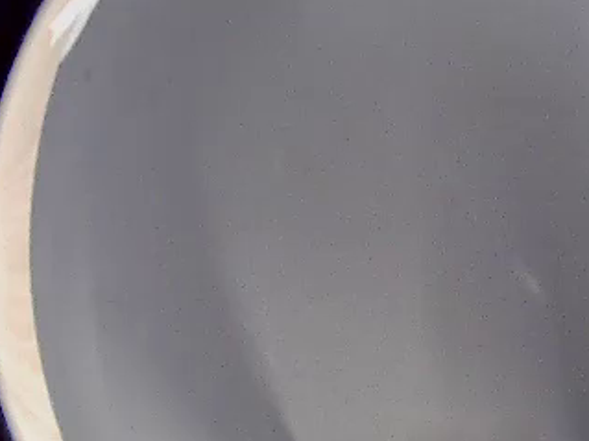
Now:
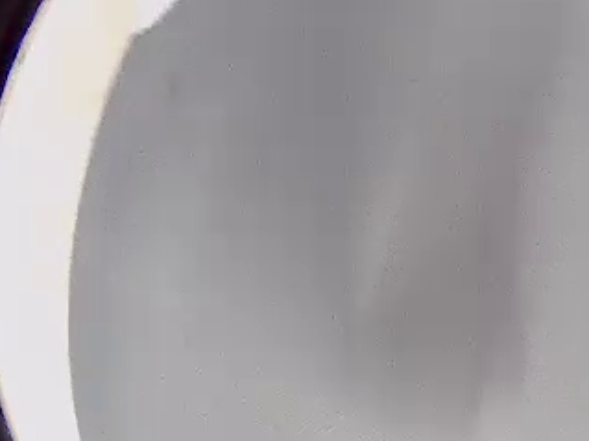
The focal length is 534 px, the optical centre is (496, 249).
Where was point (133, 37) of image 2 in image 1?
[62, 67]
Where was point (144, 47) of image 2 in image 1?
[71, 59]
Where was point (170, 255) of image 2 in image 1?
[103, 231]
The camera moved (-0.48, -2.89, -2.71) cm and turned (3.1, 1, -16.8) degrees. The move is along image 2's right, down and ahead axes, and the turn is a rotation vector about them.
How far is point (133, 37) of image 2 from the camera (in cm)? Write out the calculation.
Match in image 1: (62, 67)
Lens distortion: too large to triangulate
Depth ≈ 11.3 cm
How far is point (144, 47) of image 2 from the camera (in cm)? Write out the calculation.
Match in image 1: (71, 59)
Lens distortion: too large to triangulate
Depth ≈ 11.3 cm
